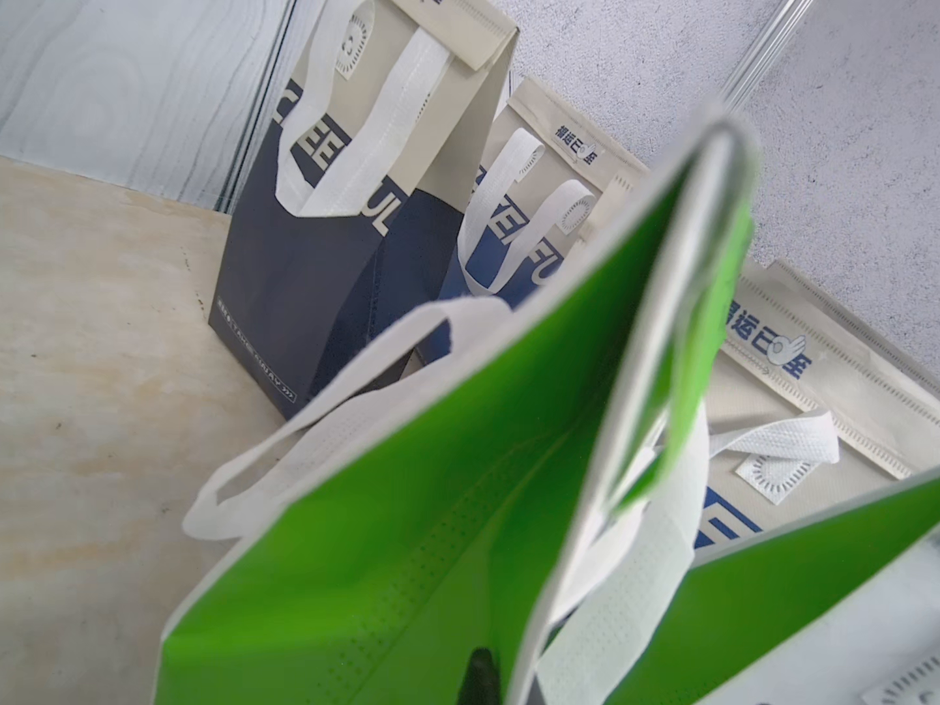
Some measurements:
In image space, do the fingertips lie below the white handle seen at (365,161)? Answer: yes
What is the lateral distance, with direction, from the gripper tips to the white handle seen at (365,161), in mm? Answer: left 64 millimeters
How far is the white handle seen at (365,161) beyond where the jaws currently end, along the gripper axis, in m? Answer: 0.198 meters
